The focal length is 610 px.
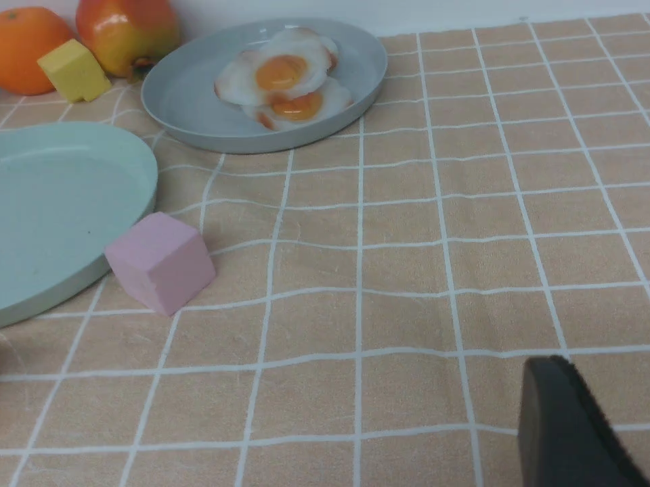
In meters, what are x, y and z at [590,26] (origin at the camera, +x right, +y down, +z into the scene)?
(0.226, -0.186, 0.514)

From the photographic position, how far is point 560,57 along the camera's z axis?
1.574 ft

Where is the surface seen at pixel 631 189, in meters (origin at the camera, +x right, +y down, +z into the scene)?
(0.180, -0.032, 0.351)

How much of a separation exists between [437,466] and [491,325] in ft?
0.258

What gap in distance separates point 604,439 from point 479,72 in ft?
1.431

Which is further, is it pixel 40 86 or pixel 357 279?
pixel 40 86

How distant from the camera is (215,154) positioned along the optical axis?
0.440 meters

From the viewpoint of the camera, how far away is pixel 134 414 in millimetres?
284

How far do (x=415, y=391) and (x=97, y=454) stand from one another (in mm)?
140

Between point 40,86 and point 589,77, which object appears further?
point 40,86

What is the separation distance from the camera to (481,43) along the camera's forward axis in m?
0.514

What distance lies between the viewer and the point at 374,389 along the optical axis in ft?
0.898

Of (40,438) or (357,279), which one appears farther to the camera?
(357,279)

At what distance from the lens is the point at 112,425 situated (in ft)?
0.924

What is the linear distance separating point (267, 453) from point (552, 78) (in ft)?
1.152

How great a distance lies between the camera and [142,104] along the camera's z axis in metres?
0.493

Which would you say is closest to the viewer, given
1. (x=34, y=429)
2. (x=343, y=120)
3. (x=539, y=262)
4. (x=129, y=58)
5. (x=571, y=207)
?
(x=34, y=429)

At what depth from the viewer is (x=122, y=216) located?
1.290ft

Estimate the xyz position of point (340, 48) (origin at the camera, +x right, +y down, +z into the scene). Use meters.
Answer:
(0.013, -0.165, 0.523)

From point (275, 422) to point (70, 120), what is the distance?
1.109 feet

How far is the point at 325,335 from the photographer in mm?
301

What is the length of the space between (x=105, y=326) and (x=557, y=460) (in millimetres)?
286

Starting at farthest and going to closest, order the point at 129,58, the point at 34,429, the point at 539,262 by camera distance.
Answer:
the point at 129,58 > the point at 539,262 > the point at 34,429
